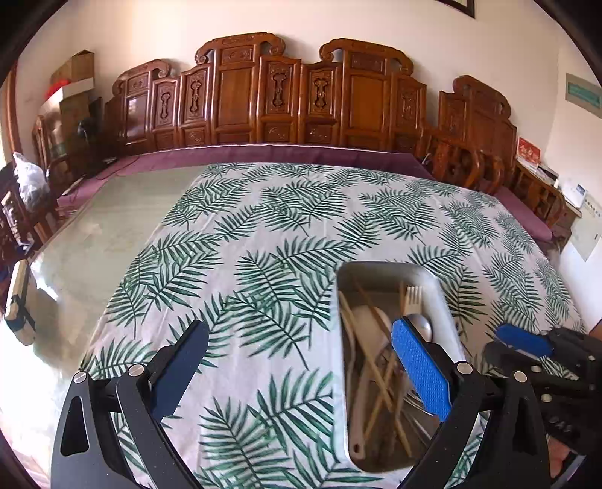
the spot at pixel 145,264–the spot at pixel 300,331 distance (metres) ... 0.254
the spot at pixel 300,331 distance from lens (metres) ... 0.243
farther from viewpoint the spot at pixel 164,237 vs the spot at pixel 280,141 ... spot at pixel 280,141
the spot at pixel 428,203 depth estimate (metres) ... 0.482
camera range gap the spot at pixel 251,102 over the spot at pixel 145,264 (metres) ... 0.721
